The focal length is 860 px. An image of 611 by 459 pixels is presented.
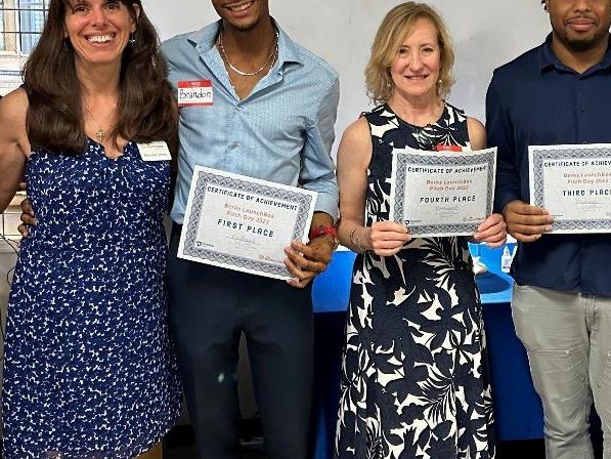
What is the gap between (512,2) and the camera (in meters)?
3.79

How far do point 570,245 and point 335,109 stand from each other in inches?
29.2

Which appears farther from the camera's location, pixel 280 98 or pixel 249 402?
pixel 249 402

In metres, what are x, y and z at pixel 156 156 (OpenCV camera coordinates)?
(-0.35, -0.17, 2.06)

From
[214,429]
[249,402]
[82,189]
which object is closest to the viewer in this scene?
[82,189]

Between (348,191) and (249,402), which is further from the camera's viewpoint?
(249,402)

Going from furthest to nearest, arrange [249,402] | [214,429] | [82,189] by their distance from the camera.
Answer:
[249,402] > [214,429] > [82,189]

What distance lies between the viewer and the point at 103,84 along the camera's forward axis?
6.90 ft

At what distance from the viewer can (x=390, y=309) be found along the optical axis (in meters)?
2.30

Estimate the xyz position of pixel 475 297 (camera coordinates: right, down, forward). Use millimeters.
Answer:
(467, 187, 2343)

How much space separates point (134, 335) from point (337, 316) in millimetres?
740

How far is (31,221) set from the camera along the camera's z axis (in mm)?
2063

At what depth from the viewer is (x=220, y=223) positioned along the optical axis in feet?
6.92

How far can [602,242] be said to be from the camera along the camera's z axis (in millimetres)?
2251

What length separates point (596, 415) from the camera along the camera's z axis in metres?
2.84

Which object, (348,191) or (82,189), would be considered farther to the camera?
(348,191)

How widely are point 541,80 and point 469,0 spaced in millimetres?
1587

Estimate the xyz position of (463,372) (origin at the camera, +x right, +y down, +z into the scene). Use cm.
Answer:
(43, 39, 233)

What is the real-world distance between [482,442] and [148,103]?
1268mm

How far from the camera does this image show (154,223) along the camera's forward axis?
210cm

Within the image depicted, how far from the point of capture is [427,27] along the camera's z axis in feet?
7.44

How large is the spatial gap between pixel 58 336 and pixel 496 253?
195 centimetres

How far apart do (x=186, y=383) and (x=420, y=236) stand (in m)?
0.73
